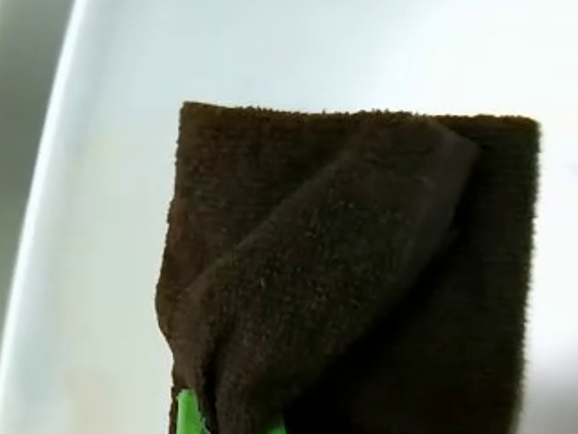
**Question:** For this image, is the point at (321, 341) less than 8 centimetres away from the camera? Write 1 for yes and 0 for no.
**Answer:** 0

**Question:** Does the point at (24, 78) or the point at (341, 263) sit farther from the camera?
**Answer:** the point at (24, 78)

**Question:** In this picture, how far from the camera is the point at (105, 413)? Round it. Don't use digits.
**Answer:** twenty centimetres

